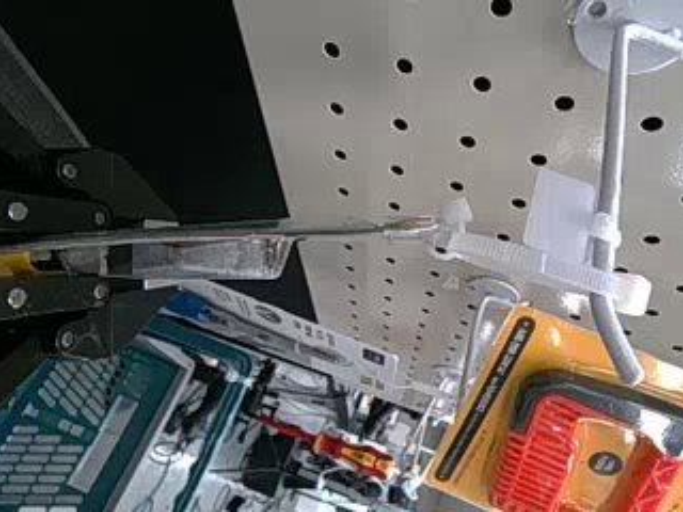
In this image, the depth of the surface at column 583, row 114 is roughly 15.5cm.
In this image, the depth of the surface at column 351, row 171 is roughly 23.2cm.
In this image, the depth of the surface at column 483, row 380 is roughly 21.1cm.
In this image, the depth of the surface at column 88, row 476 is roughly 43.6cm.
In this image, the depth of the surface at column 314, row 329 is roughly 24.3cm.
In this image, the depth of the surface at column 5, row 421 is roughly 46.7cm.
